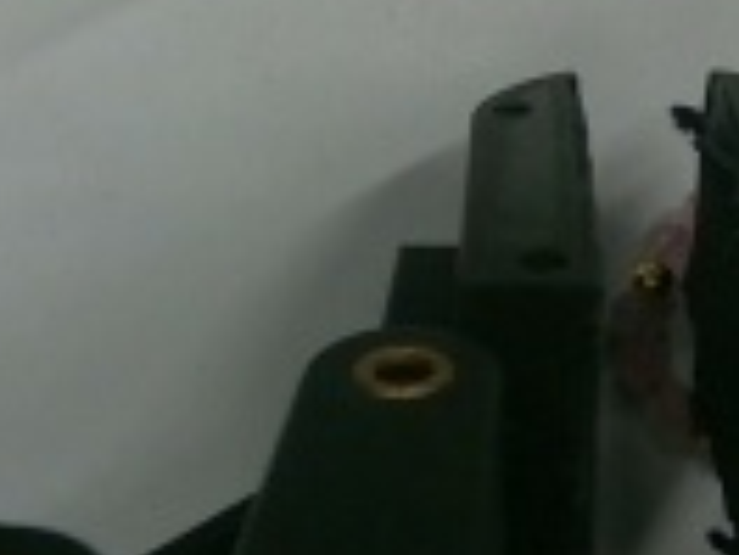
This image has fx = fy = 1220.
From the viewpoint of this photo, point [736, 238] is 84 millimeters away.
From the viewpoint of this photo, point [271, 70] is 124 millimeters away.
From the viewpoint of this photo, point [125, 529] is 110 millimeters away.
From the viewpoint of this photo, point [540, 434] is 70 millimeters away.
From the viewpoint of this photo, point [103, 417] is 113 millimeters away.
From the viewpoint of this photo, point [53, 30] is 128 millimeters away.
